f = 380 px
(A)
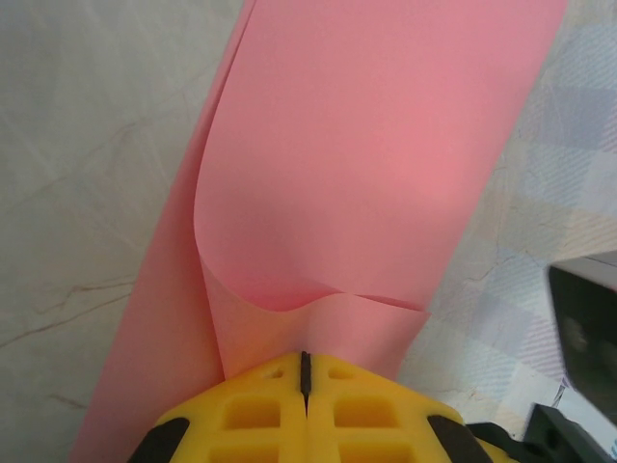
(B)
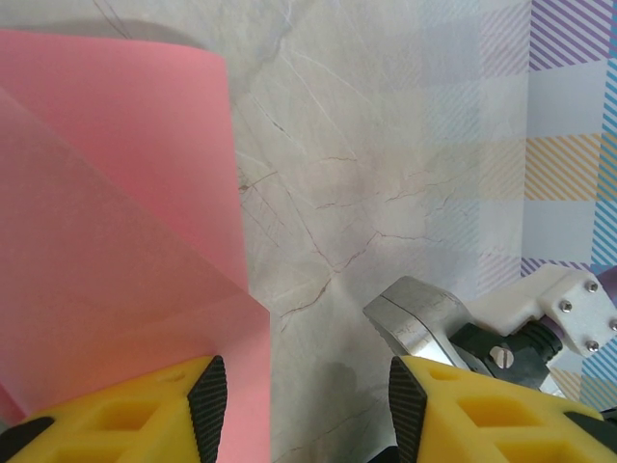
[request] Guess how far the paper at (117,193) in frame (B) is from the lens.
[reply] approx. 78 mm
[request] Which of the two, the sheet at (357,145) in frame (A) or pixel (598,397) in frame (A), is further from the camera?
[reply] pixel (598,397) in frame (A)
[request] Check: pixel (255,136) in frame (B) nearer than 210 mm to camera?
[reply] yep
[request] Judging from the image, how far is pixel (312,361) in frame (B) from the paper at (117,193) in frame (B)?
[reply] approx. 93 mm
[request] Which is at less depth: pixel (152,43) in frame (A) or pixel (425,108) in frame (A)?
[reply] pixel (152,43) in frame (A)
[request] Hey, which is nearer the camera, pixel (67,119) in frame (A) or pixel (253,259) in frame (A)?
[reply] pixel (67,119) in frame (A)
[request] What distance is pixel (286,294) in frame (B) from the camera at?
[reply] approx. 125 mm
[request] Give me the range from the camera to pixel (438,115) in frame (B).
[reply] approx. 222 mm
